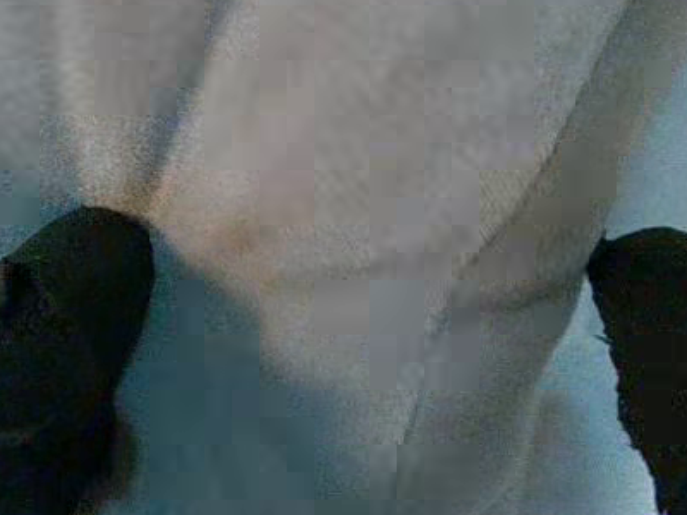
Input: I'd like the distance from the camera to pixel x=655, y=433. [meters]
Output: Approximately 0.089 meters.
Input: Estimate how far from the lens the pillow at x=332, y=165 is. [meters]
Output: Approximately 0.083 meters.
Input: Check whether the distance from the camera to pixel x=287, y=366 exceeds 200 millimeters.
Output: No.
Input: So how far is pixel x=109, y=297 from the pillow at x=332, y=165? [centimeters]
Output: Approximately 3.1 centimeters.
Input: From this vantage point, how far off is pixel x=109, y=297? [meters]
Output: Approximately 0.083 meters.
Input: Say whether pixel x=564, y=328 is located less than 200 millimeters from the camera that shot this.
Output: Yes.
